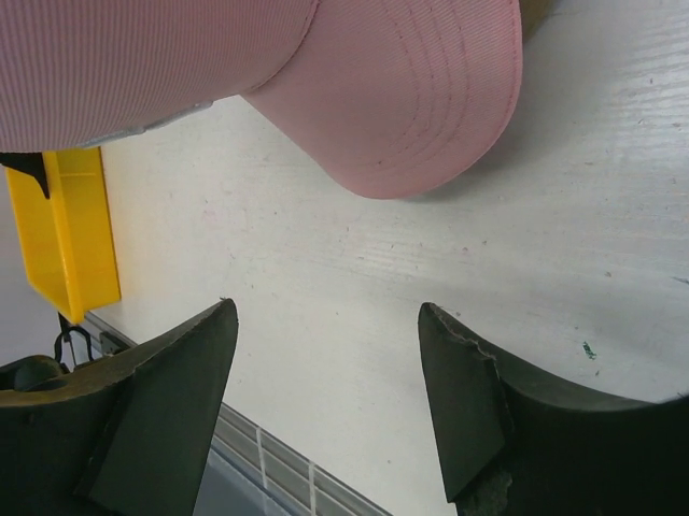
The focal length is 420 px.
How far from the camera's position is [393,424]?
267 millimetres

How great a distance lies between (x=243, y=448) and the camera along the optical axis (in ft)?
1.368

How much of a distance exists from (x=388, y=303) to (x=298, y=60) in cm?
15.4

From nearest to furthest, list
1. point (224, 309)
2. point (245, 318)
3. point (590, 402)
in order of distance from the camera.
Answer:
point (590, 402) → point (224, 309) → point (245, 318)

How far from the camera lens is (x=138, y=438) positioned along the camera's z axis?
0.080m

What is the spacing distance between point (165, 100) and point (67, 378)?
0.237 ft

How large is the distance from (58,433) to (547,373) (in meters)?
0.085

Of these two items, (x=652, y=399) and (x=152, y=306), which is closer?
(x=652, y=399)

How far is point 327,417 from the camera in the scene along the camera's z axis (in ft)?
1.023

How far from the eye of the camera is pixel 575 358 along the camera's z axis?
18.4 cm

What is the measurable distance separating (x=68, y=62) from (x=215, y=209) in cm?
28.1

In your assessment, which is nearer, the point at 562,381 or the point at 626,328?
the point at 562,381

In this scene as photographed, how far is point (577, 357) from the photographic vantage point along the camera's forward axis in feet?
0.600

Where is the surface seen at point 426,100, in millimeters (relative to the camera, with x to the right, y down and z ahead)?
(27, -53, 137)

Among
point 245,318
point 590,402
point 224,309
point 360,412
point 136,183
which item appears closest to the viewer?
point 590,402

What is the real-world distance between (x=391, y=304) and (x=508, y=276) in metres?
0.074

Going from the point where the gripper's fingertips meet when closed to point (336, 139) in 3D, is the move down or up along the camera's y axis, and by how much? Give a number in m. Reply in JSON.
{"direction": "up", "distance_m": 0.065}

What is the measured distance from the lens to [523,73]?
0.577 ft

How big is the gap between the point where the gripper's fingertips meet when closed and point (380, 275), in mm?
106

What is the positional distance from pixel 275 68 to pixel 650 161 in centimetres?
13.7

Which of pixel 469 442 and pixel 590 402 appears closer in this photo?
pixel 590 402

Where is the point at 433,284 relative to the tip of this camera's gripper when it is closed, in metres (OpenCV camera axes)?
(0.054, -0.006, 0.078)

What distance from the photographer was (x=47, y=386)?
0.076 metres

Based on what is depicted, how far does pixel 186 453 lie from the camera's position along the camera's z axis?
4.11 inches

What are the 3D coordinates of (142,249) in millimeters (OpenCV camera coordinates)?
(-237, -17, 492)

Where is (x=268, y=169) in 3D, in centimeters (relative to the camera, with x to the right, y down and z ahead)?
(-5.5, -6.9, 30.4)

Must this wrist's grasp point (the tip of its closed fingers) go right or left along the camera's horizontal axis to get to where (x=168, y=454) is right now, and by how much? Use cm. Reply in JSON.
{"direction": "left", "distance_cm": 3.4}
